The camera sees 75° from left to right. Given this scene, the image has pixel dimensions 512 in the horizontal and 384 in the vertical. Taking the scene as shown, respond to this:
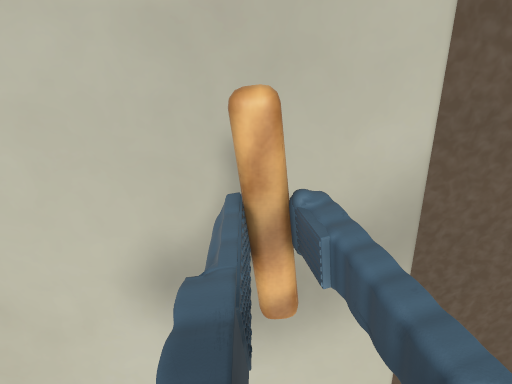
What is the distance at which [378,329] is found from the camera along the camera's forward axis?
0.122 metres

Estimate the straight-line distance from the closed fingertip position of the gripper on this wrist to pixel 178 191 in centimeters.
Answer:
14.9

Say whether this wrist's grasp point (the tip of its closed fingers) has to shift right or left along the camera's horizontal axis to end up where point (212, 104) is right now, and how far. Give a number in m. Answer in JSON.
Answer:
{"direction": "left", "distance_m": 0.033}

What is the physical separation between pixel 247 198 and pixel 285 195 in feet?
0.067

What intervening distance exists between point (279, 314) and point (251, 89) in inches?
5.48

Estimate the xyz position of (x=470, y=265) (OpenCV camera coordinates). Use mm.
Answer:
(922, 316, 1429)

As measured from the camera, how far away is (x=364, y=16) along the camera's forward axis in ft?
0.880

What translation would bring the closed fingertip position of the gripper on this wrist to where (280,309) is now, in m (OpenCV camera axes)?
(0.021, 0.059, 0.007)

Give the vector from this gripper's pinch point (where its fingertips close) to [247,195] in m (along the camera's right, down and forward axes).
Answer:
(0.001, -0.014, -0.027)

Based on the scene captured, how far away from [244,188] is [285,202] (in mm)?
24

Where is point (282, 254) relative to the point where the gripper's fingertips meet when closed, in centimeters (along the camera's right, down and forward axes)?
(2.0, 2.1, -1.2)

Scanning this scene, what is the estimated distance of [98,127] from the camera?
301mm

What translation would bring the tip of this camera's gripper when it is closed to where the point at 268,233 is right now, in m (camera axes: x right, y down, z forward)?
(0.012, 0.008, -0.019)

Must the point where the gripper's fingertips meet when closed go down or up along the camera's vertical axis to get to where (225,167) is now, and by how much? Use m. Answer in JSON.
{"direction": "up", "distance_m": 0.039}

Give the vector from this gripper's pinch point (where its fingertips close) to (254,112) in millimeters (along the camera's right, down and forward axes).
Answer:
(4, -52, -49)

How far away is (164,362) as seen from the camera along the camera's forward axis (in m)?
0.097

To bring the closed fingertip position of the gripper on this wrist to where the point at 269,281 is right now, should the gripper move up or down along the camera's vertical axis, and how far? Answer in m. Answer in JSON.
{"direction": "down", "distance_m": 0.038}

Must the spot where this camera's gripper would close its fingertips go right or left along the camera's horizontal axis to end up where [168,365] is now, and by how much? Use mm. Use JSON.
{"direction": "left", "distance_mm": 20}

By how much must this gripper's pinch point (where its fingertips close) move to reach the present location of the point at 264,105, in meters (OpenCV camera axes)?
(0.009, -0.055, -0.050)

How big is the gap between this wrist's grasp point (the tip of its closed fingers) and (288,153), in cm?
13.2
